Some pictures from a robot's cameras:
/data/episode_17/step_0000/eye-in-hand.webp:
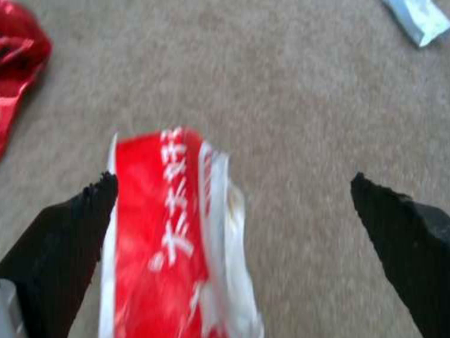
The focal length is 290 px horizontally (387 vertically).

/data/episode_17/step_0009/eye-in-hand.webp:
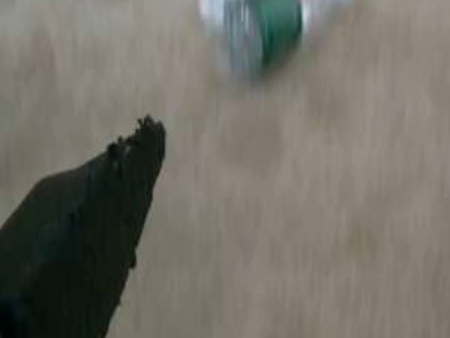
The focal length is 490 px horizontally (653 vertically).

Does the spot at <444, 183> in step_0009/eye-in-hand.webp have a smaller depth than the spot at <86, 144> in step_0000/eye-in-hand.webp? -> no
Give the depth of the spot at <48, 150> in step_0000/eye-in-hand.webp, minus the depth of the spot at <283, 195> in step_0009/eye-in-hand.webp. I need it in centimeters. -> -18.9 cm
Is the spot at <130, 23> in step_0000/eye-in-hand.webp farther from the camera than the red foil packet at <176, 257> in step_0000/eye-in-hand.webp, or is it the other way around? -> the spot at <130, 23> in step_0000/eye-in-hand.webp
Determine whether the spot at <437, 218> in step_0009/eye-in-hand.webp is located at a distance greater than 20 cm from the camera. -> yes
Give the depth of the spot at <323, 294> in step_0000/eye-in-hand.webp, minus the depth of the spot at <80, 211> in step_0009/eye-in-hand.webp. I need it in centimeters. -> 10.9 cm
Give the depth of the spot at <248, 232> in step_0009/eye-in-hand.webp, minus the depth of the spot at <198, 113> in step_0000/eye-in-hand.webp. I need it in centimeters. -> 12.1 cm
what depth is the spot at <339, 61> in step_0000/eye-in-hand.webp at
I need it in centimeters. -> 34.4 cm
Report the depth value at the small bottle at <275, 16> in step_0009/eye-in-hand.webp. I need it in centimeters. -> 44.9 cm
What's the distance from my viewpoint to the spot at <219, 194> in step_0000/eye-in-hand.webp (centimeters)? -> 15.5 cm
